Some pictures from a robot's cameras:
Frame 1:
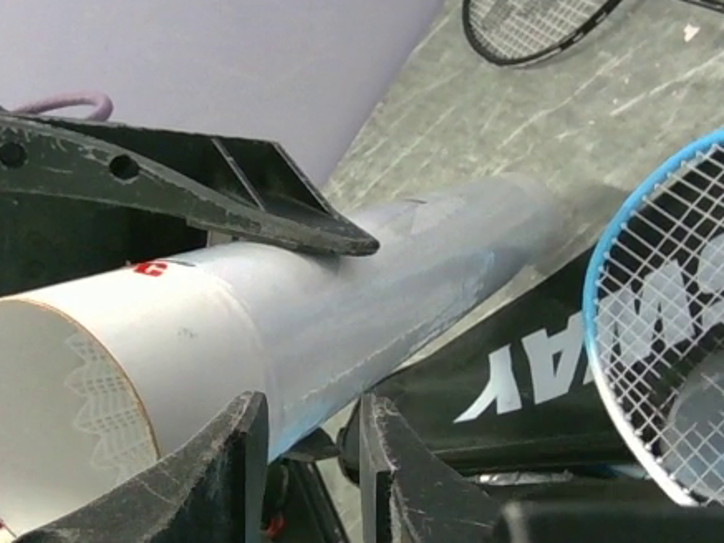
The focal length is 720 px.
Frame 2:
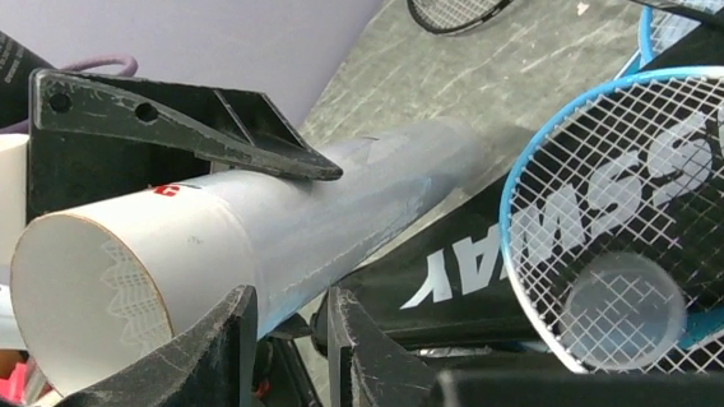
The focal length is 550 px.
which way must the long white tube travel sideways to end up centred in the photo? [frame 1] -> right
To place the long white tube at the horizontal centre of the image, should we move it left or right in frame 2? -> right
